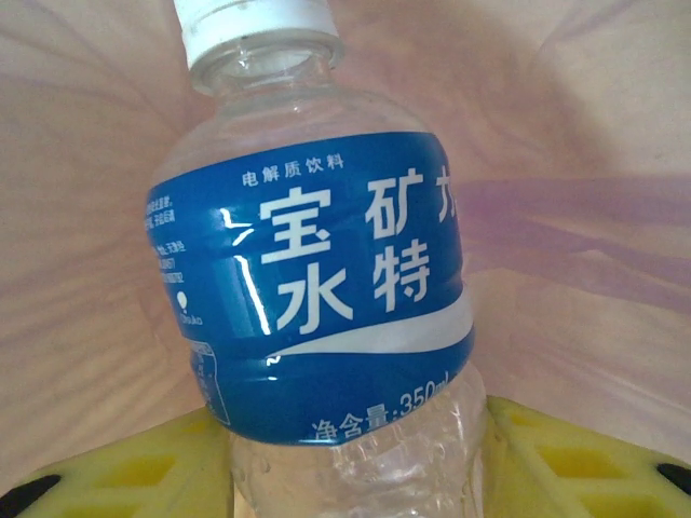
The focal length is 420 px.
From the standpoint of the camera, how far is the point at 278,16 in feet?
0.24

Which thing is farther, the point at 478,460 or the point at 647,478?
the point at 478,460

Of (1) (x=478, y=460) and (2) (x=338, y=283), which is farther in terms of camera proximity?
(1) (x=478, y=460)

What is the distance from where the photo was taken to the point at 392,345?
2.55 inches

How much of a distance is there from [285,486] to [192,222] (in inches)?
1.90

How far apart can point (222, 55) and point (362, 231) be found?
44 millimetres

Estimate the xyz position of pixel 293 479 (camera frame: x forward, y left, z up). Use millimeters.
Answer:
(72, 10, -38)

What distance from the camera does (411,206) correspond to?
0.07 meters

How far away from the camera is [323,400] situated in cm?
6.2

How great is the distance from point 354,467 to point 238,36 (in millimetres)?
77

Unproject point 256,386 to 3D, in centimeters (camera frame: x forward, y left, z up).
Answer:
(6.3, 1.4, -1.9)

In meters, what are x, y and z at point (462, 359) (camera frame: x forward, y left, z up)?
(0.075, -0.020, -0.018)

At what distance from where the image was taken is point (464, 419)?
0.256ft

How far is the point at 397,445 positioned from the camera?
2.84 inches

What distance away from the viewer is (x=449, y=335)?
0.236 ft

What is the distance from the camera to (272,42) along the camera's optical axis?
75mm

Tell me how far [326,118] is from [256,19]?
23mm

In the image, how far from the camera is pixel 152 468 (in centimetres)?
6.7

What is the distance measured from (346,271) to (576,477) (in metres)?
0.05

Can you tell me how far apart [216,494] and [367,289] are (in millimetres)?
47
